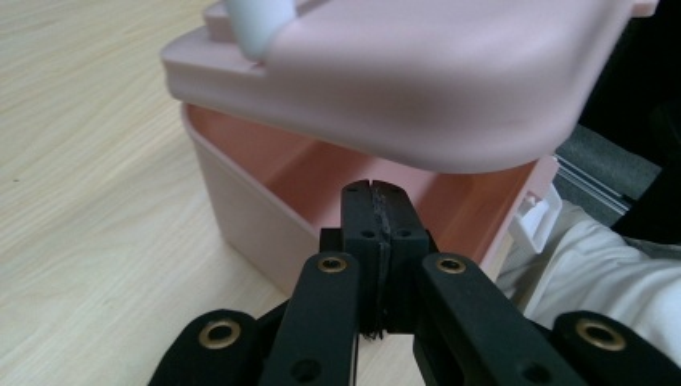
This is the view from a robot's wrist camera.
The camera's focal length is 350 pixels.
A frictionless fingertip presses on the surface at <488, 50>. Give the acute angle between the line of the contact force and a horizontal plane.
60°
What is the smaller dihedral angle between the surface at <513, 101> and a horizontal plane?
62°
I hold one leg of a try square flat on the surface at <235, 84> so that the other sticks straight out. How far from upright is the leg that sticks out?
80°
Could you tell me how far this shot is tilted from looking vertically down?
33°
